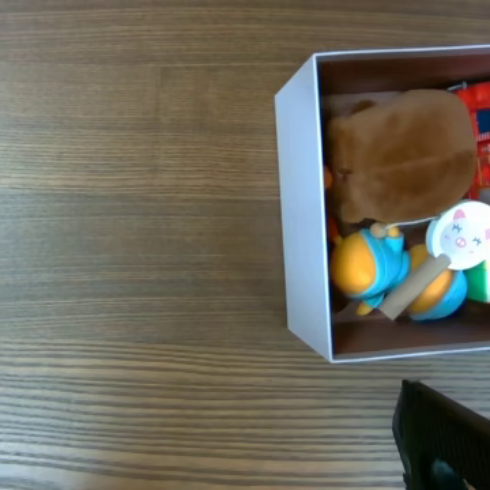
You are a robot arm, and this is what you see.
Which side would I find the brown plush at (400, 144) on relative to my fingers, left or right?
Right.
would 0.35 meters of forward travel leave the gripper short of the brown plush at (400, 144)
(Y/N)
N.
